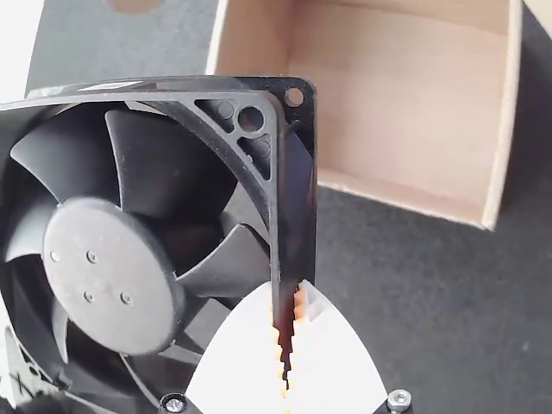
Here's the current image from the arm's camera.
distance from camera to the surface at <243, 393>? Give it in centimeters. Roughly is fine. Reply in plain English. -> The surface at <243, 393> lies at roughly 10 cm from the camera.
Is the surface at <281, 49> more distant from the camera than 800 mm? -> No.
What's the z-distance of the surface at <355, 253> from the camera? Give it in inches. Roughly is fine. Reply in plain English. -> The range from the camera to the surface at <355, 253> is 13 in.
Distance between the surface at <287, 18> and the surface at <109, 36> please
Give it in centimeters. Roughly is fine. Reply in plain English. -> Measured in 3D, the distance from the surface at <287, 18> to the surface at <109, 36> is 22 cm.
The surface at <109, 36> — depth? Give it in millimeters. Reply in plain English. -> The z-distance from the camera to the surface at <109, 36> is 434 mm.
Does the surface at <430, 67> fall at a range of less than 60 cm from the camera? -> Yes.
